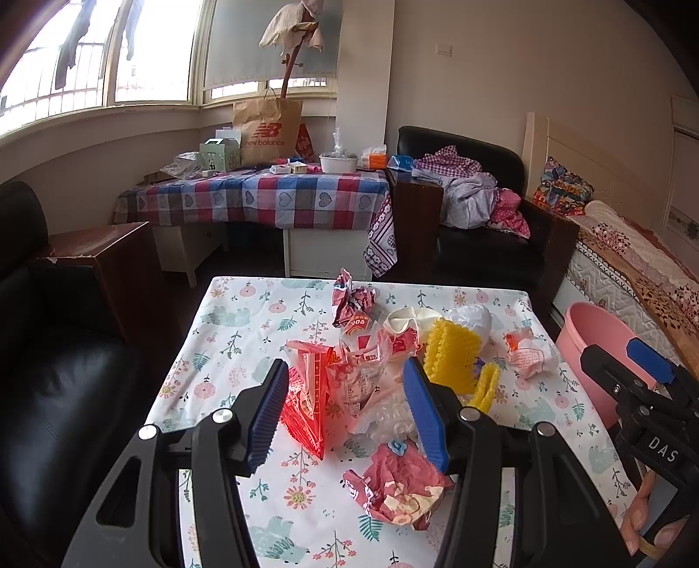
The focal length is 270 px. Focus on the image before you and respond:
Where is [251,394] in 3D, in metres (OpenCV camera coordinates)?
(-0.035, 0.035, 0.088)

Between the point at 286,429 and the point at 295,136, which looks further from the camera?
the point at 295,136

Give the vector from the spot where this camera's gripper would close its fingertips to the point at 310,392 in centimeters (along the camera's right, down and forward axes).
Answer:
(-2.5, 3.2, 4.9)

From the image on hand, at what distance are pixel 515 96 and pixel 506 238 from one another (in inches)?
42.55

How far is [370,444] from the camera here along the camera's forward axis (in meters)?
0.207

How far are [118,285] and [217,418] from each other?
518 millimetres

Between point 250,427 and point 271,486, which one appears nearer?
point 250,427

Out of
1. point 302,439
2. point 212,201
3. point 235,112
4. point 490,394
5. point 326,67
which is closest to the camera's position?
point 490,394

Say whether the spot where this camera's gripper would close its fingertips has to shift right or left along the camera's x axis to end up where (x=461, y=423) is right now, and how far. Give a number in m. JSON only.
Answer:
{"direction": "right", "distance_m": 0.035}

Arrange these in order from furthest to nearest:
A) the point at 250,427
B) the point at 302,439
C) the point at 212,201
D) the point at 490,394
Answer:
the point at 212,201 → the point at 302,439 → the point at 490,394 → the point at 250,427

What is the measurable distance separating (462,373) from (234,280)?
334 mm

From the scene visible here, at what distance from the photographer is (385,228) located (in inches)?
37.40

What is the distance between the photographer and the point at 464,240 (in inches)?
38.54

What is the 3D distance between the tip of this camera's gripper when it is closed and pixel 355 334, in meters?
0.112

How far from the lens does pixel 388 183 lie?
1009mm

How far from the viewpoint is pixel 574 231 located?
0.871m

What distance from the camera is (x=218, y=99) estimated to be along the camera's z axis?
133.0 centimetres

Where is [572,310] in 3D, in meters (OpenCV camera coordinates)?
(0.375, 0.023, 0.334)

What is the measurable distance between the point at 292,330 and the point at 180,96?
6.276 ft

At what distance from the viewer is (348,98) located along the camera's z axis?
3.904 feet

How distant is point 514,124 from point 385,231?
128.3cm

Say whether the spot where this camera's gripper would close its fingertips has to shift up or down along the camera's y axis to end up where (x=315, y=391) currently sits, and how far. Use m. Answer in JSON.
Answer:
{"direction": "down", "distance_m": 0.032}

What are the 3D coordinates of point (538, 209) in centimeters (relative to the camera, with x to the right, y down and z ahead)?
(89.4, -41.0, 98.0)

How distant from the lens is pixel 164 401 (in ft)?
0.670

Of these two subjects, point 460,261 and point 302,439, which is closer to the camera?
point 302,439

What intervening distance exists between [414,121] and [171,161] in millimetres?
1490

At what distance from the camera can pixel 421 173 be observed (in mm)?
974
